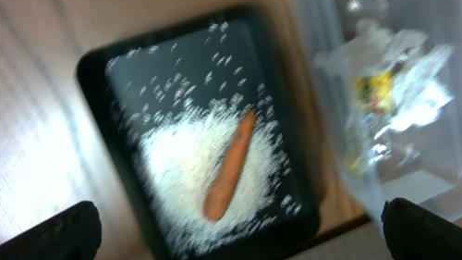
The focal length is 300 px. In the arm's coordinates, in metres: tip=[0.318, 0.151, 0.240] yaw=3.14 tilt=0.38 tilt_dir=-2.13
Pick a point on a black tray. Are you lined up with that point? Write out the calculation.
Black tray: pixel (109, 87)
Spot straight below the gripper: (191, 110)
Error right in the image ≈ -0.086 m
Error up in the image ≈ 0.026 m
Image right, in the arm's axes = (cos(yaw), sin(yaw)) = (cos(3.14), sin(3.14)) = (-1.000, 0.002)
Image up, in the arm's axes = (-sin(yaw), cos(yaw)) = (-0.002, -1.000)
Move = error right · image right + error up · image up = -0.086 · (-1.000, 0.002) + 0.026 · (-0.002, -1.000) = (0.086, -0.026) m
Target = tip + move = (0.318, 0.151) + (0.086, -0.026) = (0.404, 0.125) m
Distance to move = √(0.086² + (-0.026)²) = 0.090 m
Lined up (within 0.02 m)? 0.090 ≥ 0.02, so no
